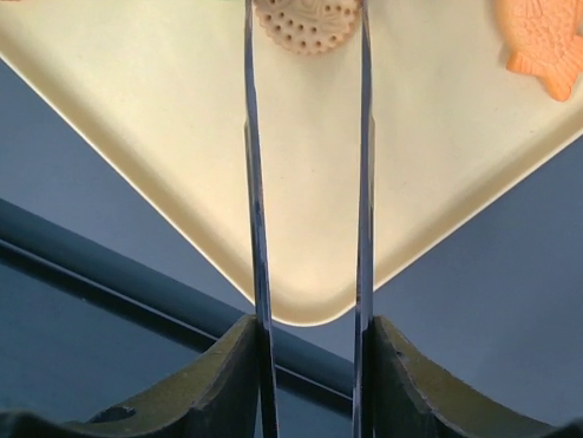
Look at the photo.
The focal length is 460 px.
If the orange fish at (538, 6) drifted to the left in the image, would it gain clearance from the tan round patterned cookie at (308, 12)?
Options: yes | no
no
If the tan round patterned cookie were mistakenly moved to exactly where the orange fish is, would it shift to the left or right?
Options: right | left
right
